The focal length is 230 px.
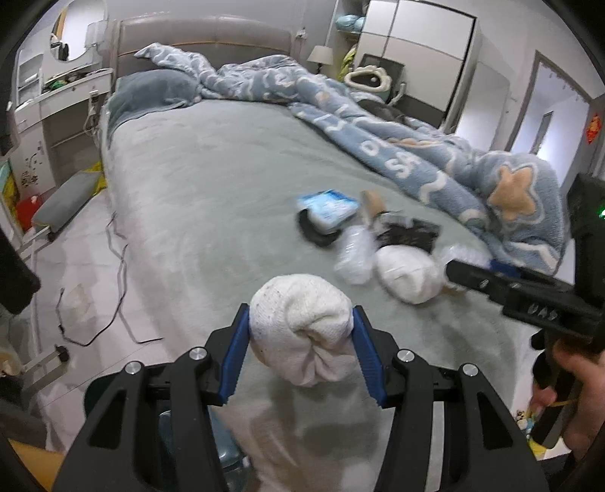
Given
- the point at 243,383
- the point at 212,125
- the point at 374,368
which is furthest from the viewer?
the point at 212,125

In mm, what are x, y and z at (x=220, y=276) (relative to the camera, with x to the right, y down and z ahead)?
(-74, 24, 207)

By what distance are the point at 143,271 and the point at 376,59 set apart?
2.450 m

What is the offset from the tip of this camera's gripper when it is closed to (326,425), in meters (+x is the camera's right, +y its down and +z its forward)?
(0.019, 0.091, 0.001)

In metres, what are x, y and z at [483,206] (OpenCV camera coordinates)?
(0.349, -0.085, 0.337)

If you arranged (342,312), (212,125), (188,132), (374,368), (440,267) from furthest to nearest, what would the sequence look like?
(212,125) > (188,132) > (440,267) > (342,312) > (374,368)

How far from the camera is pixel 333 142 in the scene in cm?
53.1

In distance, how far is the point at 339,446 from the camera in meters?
0.121

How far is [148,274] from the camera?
24.0 cm

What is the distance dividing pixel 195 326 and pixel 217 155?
31.4 centimetres

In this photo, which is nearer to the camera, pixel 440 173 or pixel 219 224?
pixel 219 224

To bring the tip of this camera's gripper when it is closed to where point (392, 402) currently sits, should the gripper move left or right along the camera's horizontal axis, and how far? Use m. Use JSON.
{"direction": "right", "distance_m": 0.030}

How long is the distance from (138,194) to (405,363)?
0.397 meters

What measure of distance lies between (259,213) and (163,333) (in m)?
0.191

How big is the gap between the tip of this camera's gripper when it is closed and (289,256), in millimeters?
105

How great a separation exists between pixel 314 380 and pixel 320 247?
0.500ft

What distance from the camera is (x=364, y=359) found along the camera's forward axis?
0.086 metres

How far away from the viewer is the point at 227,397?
6.2cm

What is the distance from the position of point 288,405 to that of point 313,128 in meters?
0.659

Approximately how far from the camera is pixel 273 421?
0.137 m

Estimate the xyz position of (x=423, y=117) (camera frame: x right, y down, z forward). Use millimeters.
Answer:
(1111, -1207, 1638)

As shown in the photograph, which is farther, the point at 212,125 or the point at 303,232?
the point at 212,125

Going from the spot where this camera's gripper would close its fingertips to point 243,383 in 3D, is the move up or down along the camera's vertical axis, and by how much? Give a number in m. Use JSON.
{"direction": "down", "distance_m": 0.067}

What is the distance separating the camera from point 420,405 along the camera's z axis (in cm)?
4.9

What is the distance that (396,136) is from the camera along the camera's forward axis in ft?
1.465

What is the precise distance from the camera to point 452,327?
0.196 metres

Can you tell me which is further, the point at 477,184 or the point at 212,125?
the point at 212,125
